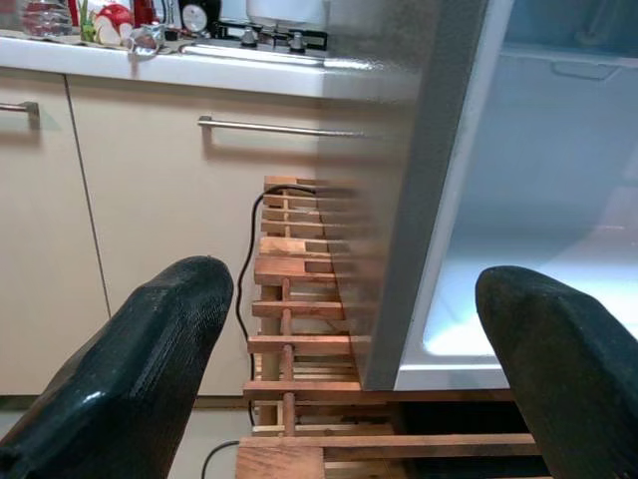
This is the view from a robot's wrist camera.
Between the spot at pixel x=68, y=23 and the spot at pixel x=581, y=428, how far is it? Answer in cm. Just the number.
73.2
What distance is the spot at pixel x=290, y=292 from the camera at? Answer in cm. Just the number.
39.7
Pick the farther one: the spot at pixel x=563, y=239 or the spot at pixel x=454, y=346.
spot at pixel x=563, y=239
